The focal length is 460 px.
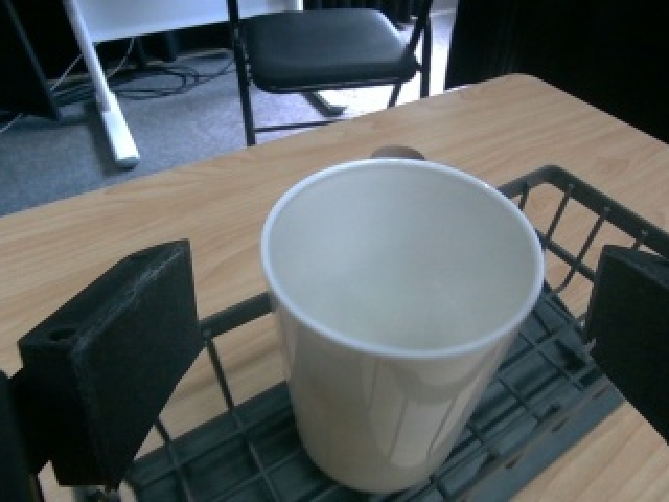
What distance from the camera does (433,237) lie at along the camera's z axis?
0.498 feet

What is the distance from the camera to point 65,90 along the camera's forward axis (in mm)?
1717

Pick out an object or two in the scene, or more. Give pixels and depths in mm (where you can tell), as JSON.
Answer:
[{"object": "black wire basket", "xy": [575, 193]}, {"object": "white paper cup", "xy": [404, 314], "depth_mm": 168}]

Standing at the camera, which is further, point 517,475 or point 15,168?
point 15,168

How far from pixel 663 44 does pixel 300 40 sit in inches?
31.50

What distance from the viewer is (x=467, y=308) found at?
148mm

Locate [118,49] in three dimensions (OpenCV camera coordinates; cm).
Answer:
(-85.3, -79.7, 181.0)

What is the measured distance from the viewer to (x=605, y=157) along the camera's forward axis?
0.409 meters

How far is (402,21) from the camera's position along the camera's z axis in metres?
2.193

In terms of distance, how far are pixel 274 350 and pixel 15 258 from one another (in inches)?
7.92

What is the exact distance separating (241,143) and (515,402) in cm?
143.1

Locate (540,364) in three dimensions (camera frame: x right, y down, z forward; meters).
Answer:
(0.108, 0.060, 0.233)

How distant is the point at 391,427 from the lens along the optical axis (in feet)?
0.392

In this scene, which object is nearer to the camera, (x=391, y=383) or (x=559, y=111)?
(x=391, y=383)

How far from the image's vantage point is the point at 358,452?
0.136 m

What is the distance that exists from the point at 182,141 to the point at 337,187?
1.519 m

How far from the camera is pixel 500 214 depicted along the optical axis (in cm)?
13.1

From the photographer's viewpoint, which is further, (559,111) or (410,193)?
(559,111)
